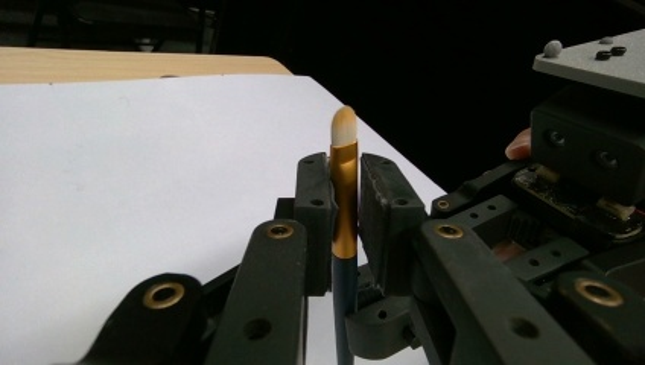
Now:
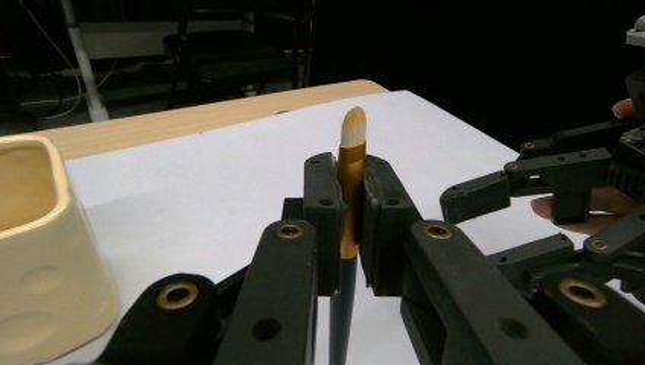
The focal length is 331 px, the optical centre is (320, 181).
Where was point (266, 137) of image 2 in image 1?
[142, 103]
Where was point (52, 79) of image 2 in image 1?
out of view
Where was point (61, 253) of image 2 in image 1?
out of view
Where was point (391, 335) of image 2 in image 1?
hidden
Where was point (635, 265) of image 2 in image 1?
moved
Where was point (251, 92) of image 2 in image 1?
[147, 46]
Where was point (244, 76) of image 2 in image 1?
[136, 26]
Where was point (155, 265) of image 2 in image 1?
out of view
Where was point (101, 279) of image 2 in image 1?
out of view
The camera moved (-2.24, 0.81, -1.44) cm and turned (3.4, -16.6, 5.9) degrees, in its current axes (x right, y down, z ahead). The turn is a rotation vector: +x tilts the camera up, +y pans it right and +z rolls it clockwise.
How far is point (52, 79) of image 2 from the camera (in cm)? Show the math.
Same point in image 1: out of view, so can't triangulate
Depth ≈ 156.6 cm
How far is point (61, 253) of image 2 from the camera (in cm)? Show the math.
Same point in image 1: out of view, so can't triangulate
Depth ≈ 15.7 cm
